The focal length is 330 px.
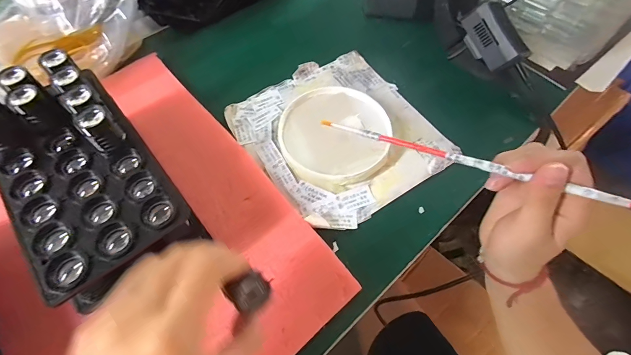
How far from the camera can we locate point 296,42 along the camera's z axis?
1.722 ft

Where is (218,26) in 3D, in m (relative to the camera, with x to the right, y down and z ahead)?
(-0.153, -0.239, 0.515)

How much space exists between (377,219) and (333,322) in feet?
0.334

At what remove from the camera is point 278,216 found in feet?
1.017

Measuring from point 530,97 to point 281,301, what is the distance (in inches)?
14.10

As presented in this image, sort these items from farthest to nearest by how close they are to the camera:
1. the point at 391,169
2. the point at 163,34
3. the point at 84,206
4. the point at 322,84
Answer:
the point at 163,34
the point at 322,84
the point at 391,169
the point at 84,206

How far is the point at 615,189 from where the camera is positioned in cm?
141.1

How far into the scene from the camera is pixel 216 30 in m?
0.515

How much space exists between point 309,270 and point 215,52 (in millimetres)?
394

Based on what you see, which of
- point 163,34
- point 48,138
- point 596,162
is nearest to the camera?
point 48,138

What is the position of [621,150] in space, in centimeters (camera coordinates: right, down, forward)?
(119.1, -10.6, 127.5)

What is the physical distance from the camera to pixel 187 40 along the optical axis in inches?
19.84

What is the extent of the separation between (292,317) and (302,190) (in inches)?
4.67

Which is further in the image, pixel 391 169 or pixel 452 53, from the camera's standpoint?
pixel 452 53

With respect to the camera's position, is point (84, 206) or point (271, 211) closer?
point (84, 206)

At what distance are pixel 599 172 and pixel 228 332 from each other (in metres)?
1.733

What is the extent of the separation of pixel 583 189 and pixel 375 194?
0.165 m

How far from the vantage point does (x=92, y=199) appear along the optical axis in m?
0.244

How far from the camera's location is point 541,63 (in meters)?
0.437

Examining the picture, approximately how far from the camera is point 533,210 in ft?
0.754

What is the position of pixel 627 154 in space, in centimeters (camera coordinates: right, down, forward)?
(121.2, -9.1, 127.2)

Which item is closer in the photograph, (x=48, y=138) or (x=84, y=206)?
(x=84, y=206)

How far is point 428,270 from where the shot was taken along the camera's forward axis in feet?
2.335
